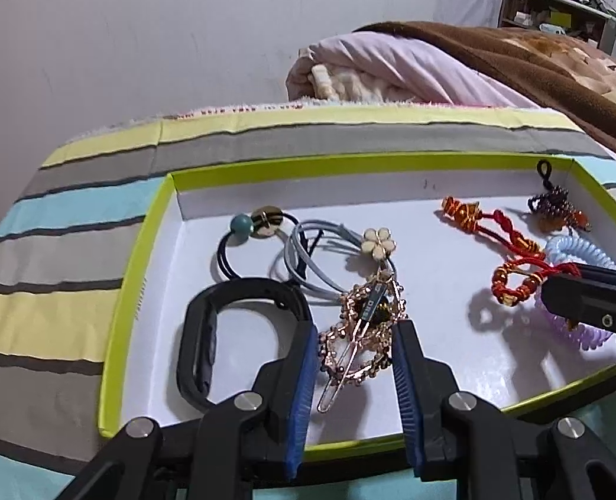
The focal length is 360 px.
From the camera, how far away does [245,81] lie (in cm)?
117.2

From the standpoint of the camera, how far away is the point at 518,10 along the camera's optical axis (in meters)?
1.640

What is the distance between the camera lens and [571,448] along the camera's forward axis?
2.05 inches

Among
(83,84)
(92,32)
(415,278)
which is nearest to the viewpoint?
(415,278)

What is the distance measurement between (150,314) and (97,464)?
0.103 meters

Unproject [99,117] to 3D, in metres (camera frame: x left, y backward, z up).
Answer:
(0.662, -0.943, 0.396)

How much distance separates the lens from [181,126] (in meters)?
0.306

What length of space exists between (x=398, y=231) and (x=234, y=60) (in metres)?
1.136

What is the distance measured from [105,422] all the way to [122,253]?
0.122 meters

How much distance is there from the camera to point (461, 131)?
0.289 meters

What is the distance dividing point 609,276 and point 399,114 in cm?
24.1

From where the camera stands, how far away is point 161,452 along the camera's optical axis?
2.67 inches

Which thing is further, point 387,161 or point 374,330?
point 387,161

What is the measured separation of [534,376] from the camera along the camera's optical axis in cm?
13.3

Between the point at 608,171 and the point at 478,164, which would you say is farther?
the point at 608,171

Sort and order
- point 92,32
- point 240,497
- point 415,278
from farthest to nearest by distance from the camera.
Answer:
point 92,32
point 415,278
point 240,497

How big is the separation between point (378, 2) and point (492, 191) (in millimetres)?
1434

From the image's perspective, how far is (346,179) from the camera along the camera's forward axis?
8.29 inches

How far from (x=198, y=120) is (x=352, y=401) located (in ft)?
0.920

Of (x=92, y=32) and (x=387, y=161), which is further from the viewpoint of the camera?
(x=92, y=32)

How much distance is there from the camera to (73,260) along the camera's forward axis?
19.4 centimetres

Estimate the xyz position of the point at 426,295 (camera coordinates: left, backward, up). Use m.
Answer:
(-0.057, -0.169, -0.023)

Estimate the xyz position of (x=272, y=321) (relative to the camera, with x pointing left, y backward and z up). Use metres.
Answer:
(0.016, -0.162, -0.032)
